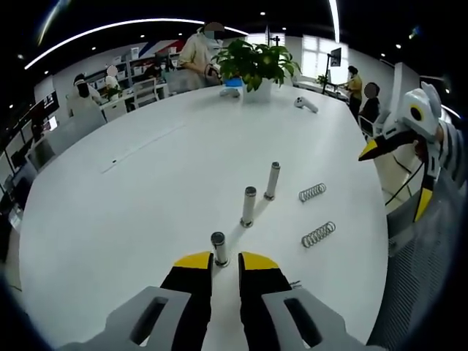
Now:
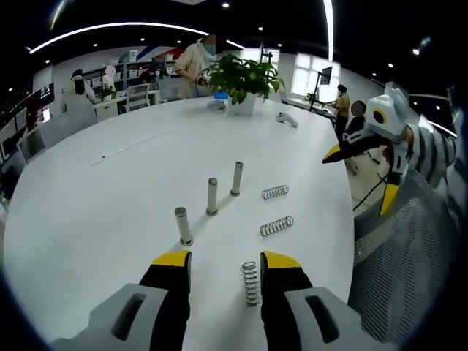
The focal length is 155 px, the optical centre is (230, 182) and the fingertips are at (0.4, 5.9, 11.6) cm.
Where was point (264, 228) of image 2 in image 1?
[306, 238]
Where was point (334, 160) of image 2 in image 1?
[371, 157]
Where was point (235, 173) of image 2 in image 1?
[271, 176]
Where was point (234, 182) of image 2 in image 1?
[269, 185]
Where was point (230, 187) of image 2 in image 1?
[264, 190]
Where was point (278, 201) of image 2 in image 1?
[316, 202]
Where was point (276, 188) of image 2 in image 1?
[313, 187]
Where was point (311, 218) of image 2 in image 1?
[350, 221]
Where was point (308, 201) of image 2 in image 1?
[344, 200]
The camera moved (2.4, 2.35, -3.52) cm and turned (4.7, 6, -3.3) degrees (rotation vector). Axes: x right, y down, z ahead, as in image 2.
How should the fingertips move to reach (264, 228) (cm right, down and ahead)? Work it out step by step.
In image 1: (306, 238)
Lens distortion: too large to triangulate
Estimated depth ≈ 20.0 cm
Right of the camera ≈ 4.6 cm
Down from the camera ≈ 6.3 cm
From the fingertips = (right, down, depth) - fingertips = (4.6, 6.3, 20.0) - (0.4, 5.9, 11.6) = (4.2, 0.4, 8.4) cm
Between the fingers? no
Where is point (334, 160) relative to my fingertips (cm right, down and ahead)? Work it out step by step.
In image 1: (371, 157)
Lens distortion: too large to triangulate
Estimated depth ≈ 24.8 cm
Right of the camera ≈ 20.2 cm
Down from the camera ≈ -4.2 cm
From the fingertips = (right, down, depth) - fingertips = (20.2, -4.2, 24.8) - (0.4, 5.9, 11.6) = (19.8, -10.1, 13.2) cm
Between the fingers? no
